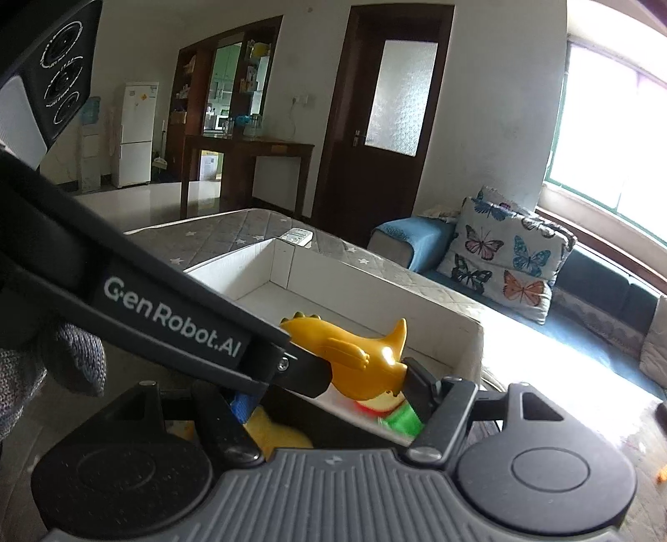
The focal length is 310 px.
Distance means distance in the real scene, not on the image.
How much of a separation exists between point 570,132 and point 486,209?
1405 millimetres

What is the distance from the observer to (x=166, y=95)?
11.115ft

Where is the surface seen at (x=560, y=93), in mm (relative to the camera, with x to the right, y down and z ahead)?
(1386, -1186, 1208)

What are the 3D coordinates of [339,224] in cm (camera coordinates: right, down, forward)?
(5.3, -55.6, 263.6)

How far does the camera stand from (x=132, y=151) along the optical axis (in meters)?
3.123

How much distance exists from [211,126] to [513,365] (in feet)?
15.161

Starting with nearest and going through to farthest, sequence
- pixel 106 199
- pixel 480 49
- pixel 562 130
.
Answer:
pixel 480 49, pixel 562 130, pixel 106 199

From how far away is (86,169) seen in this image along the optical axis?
9.511 feet

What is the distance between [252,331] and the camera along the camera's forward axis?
2.98 inches

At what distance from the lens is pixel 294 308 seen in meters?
0.395

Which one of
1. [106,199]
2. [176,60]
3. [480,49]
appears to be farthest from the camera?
[176,60]

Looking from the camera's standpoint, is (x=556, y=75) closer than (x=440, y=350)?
No

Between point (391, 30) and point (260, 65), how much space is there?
152.3cm

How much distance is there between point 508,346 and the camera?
417 millimetres

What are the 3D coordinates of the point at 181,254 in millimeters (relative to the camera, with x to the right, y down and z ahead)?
(-260, -59, 488)

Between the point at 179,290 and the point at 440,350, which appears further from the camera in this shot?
the point at 440,350

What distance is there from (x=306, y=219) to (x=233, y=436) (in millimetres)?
2666

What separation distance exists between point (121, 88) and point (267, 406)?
4.553 metres

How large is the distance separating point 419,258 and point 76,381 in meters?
1.362

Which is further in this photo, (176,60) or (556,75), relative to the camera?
(176,60)

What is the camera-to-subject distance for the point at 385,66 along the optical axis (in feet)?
6.727

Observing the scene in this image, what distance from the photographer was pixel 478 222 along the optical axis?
1.458 m

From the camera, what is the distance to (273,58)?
7.709ft
